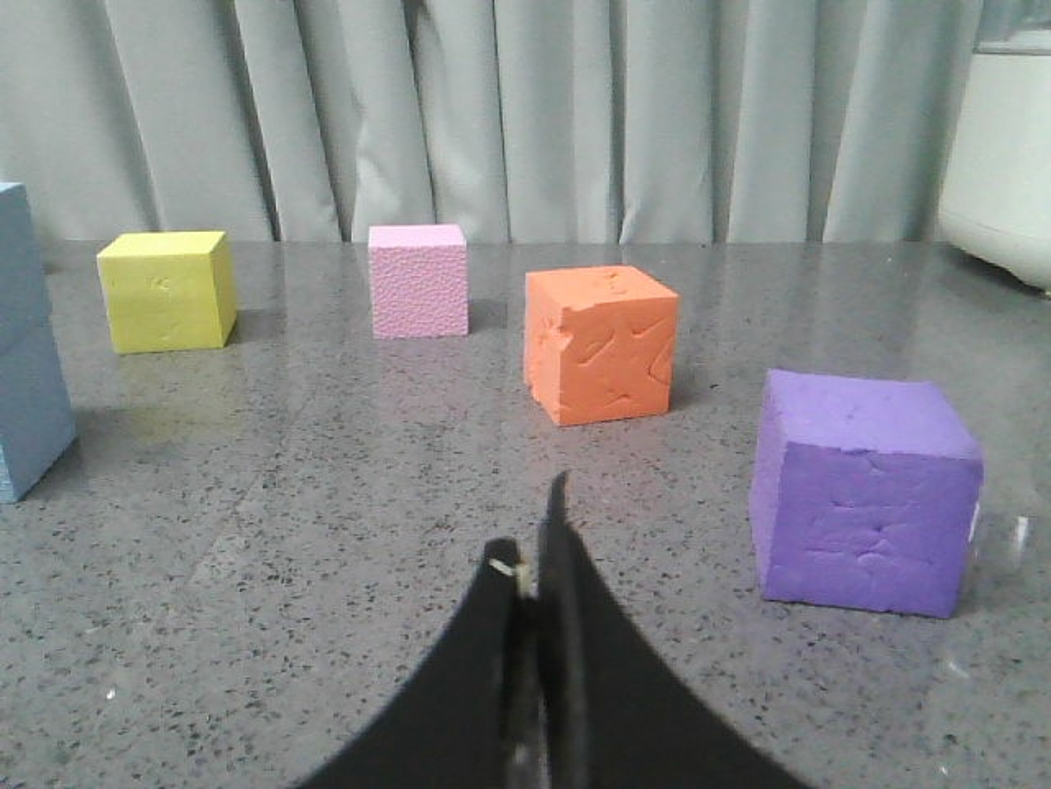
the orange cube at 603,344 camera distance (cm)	38
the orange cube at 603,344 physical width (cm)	8
